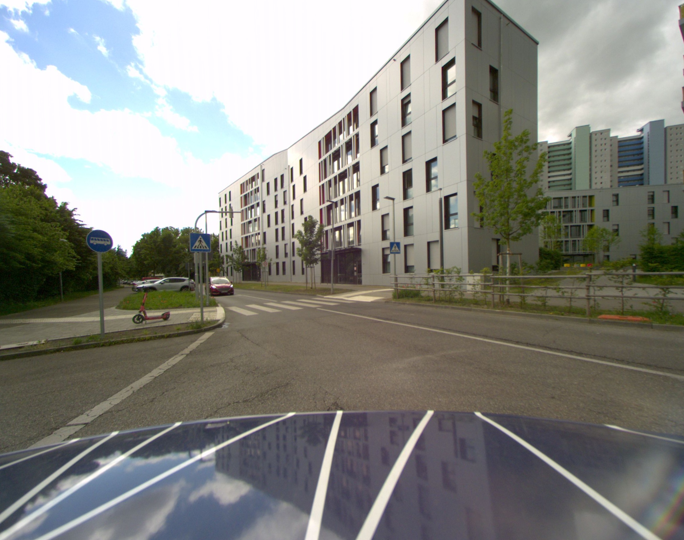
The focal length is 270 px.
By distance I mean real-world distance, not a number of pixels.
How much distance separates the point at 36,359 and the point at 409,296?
12155mm

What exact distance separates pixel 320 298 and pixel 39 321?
495 inches

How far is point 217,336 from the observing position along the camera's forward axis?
25.5 feet

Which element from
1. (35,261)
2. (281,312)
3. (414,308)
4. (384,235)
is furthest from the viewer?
(384,235)

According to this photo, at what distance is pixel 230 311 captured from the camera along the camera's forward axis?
511 inches

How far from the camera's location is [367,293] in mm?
17247

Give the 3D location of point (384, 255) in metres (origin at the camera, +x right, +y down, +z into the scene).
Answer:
(3.62, -1.24, 23.13)

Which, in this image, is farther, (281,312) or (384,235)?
(384,235)

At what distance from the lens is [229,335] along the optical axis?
7771 mm

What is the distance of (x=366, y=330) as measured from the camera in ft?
24.7

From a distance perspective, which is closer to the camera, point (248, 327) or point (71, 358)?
point (71, 358)

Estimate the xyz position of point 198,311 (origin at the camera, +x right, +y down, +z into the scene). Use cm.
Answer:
(-691, 198, 1283)

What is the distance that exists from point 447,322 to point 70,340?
35.7 feet

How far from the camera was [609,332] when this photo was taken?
20.9 ft

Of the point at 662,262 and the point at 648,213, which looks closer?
the point at 662,262

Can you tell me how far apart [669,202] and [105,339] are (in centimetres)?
7845

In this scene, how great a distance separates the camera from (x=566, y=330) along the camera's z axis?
21.9ft

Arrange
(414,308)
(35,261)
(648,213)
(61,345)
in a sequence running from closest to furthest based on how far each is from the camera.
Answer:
(61,345)
(414,308)
(35,261)
(648,213)

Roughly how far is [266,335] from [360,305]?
6383mm

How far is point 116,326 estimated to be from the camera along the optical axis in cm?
919

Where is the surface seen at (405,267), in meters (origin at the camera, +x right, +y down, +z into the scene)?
(4.89, -0.22, 20.91)

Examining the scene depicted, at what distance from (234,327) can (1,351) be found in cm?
542

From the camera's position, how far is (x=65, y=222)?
20383 millimetres
